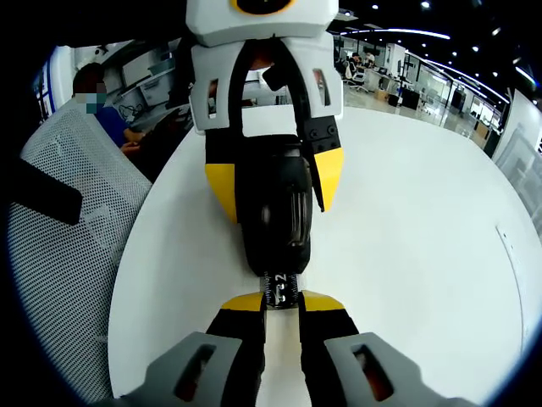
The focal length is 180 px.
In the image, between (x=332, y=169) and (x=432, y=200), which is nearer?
(x=332, y=169)

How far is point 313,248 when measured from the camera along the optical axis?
151mm

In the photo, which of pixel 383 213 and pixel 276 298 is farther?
pixel 383 213

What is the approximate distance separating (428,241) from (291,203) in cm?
17.0

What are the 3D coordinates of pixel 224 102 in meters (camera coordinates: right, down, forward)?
(-0.032, -0.063, 0.091)

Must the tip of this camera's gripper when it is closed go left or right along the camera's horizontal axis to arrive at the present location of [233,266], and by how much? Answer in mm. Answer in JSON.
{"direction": "left", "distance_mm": 41}

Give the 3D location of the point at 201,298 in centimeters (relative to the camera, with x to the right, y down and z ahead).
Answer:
(-6.1, 7.3, 12.2)

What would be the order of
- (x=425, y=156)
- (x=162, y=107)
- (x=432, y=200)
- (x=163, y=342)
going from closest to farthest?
(x=163, y=342), (x=432, y=200), (x=425, y=156), (x=162, y=107)

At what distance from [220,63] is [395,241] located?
0.205 metres

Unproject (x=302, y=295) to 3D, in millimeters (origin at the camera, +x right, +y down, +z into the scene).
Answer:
(15, 53, 100)

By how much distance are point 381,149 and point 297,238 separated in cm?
26.2

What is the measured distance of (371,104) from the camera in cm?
277.7

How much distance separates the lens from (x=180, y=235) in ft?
0.536

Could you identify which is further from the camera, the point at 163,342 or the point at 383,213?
the point at 383,213

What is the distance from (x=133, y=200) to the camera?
195 millimetres

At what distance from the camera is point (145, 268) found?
0.448 feet

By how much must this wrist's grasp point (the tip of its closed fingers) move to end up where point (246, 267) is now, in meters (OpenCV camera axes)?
(-0.029, -0.013, 0.016)

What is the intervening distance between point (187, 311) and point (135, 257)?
9.1cm

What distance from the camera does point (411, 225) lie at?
0.160 metres

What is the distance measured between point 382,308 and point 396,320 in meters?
0.019

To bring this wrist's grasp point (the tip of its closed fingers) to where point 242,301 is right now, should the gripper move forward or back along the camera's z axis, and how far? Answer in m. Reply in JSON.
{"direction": "back", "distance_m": 0.040}

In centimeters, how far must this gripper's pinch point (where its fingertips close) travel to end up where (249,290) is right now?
2.6

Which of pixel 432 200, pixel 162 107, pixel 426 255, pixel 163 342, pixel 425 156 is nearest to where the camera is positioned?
pixel 163 342

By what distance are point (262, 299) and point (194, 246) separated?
3.78 inches

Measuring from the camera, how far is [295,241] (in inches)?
3.92

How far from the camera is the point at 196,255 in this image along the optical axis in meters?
0.148

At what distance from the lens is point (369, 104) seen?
9.052 ft
